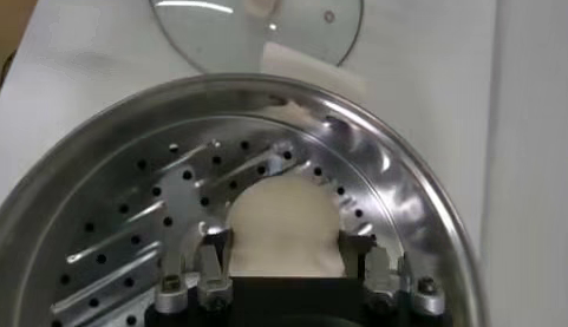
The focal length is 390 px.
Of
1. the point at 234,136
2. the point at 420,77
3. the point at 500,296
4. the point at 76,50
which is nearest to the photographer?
the point at 234,136

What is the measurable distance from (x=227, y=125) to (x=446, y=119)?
1.177ft

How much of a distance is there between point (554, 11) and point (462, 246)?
419 millimetres

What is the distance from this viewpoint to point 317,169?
30.8cm

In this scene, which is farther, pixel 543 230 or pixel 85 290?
pixel 543 230

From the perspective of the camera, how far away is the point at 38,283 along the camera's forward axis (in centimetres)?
23.6

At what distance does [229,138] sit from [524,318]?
1.265ft

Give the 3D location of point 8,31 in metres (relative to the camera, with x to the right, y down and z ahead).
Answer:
(-0.790, -0.379, 1.053)

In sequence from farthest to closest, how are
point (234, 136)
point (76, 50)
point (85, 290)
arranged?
point (76, 50), point (234, 136), point (85, 290)

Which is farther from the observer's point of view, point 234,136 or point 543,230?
point 543,230

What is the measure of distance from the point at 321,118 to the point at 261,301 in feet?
0.491

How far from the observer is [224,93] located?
0.791ft

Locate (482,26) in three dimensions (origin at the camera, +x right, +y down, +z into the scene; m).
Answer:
(0.294, -0.204, 0.577)

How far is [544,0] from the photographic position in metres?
0.517

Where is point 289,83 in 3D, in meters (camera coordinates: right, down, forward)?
(0.003, -0.051, 0.245)

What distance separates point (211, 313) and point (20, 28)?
1.258 metres

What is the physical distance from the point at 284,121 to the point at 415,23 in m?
0.353

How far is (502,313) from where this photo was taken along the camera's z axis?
467 millimetres

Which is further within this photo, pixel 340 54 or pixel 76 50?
pixel 340 54

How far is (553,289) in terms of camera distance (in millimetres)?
416

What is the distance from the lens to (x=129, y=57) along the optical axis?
430mm

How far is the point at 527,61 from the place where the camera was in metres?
0.523

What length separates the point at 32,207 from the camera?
204 mm
